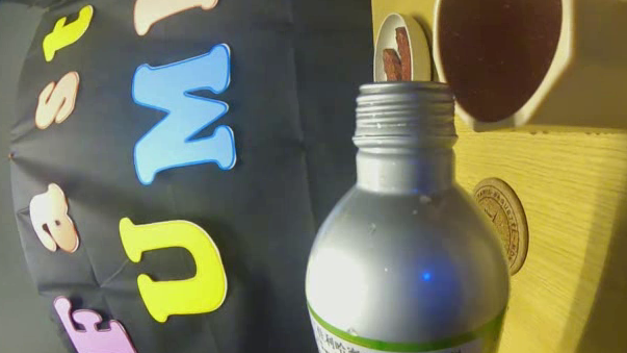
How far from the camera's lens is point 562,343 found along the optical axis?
164 millimetres

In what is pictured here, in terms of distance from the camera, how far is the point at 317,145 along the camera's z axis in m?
0.790

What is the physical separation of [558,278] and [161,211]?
2.745 ft

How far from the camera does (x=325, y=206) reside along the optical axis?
0.792m

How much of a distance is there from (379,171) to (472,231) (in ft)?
0.100

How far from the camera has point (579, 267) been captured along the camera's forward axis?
16.0 centimetres

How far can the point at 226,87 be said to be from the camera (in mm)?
785

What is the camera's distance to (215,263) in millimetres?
793

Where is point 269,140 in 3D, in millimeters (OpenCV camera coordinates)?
(-106, -99, 789)

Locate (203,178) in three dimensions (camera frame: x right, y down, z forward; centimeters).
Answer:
(-27.3, -0.3, 79.2)

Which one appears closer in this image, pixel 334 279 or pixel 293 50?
pixel 334 279

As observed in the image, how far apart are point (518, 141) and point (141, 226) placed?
0.857 metres

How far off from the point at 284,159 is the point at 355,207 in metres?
0.708

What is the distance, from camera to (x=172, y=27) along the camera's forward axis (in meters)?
0.775

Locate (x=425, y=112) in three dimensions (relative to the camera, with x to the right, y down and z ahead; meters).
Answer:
(0.027, -0.019, 0.080)

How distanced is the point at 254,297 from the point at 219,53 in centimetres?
70.3

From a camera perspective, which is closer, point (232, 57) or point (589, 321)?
point (589, 321)

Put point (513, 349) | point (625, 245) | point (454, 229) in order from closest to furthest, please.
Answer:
point (454, 229)
point (625, 245)
point (513, 349)

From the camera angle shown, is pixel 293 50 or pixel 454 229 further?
pixel 293 50

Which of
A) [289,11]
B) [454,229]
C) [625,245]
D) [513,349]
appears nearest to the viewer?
[454,229]

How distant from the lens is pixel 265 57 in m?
0.783

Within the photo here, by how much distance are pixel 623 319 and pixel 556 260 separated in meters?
0.076

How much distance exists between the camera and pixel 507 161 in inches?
9.80
